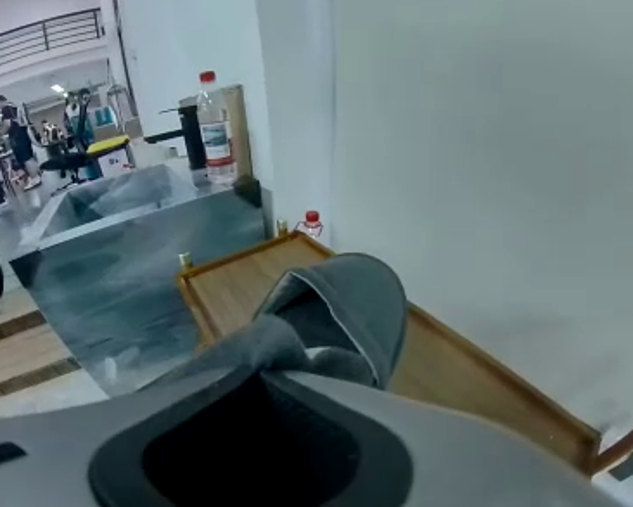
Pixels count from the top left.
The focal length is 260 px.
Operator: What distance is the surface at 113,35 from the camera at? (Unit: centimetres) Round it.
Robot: It's roughly 286 centimetres from the lens.
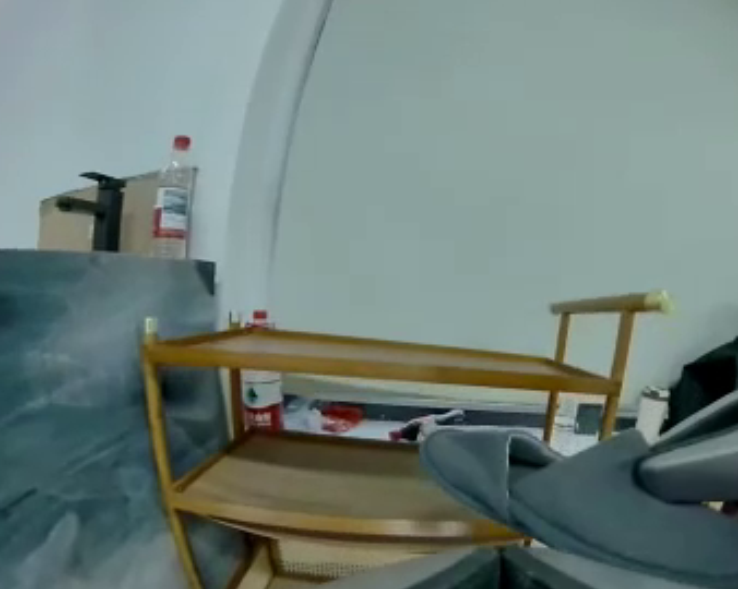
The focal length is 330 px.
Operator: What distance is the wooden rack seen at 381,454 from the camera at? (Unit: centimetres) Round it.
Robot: It's roughly 63 centimetres from the lens.
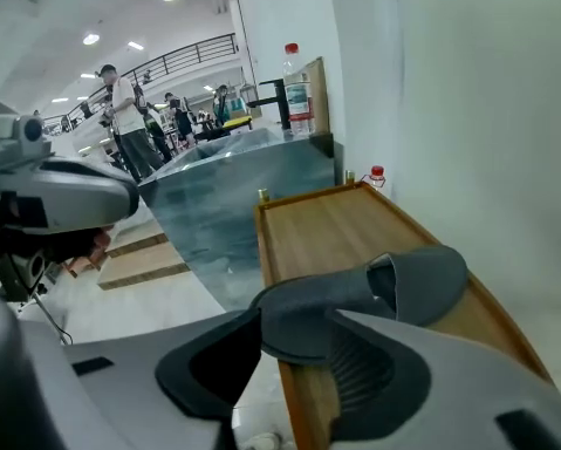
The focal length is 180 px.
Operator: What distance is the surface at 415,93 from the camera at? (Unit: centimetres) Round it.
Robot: It's roughly 29 centimetres from the lens.
